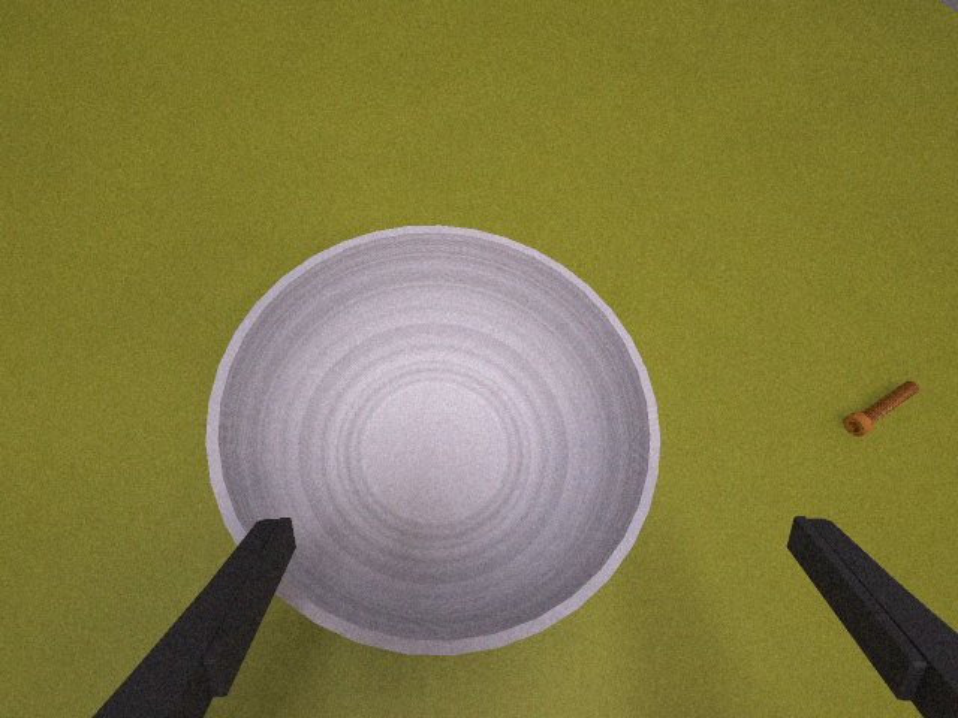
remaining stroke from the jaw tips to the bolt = 11.1 cm
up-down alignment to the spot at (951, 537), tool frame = down: 6.8 cm
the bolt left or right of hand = right
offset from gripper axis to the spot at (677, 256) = right: 7.8 cm / up: 2.3 cm
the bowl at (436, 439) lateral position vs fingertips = left: 2.9 cm
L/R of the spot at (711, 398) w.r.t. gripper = right
